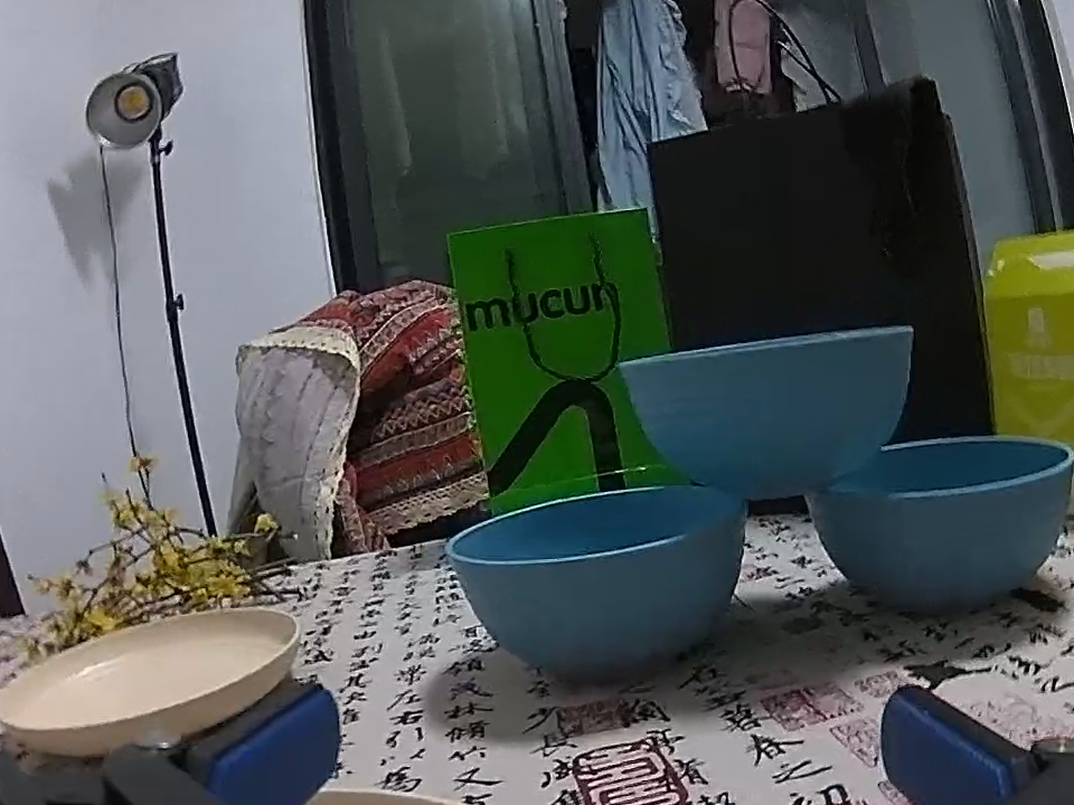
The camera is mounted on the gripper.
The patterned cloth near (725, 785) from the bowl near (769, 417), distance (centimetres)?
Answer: 16.4 cm
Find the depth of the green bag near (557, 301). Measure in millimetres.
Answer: 678 mm
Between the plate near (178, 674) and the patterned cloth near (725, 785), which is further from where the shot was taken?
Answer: the plate
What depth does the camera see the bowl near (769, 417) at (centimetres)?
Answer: 36.7 cm
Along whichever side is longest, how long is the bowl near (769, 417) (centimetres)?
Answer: 12.6 cm
